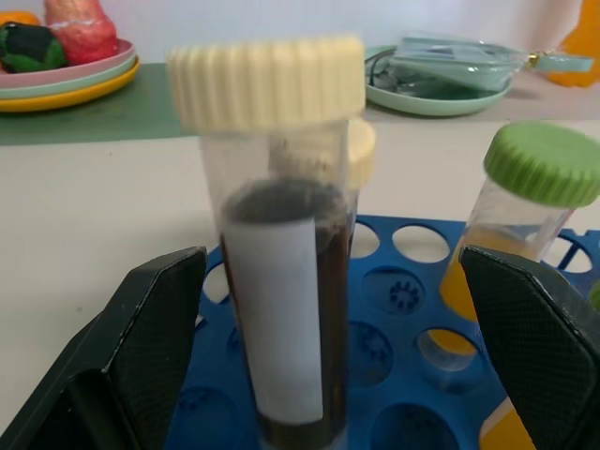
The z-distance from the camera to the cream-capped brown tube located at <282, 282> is 7.2cm.
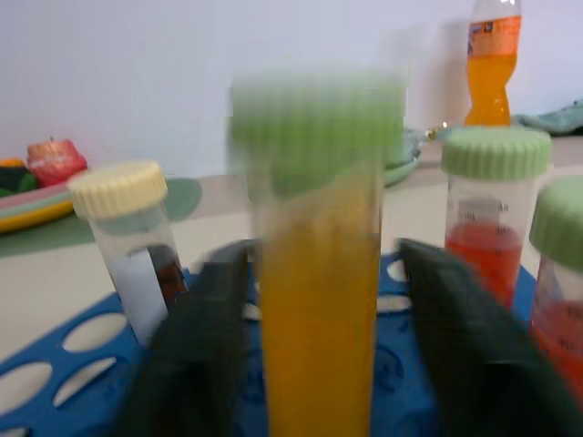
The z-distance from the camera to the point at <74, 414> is 12.7cm.
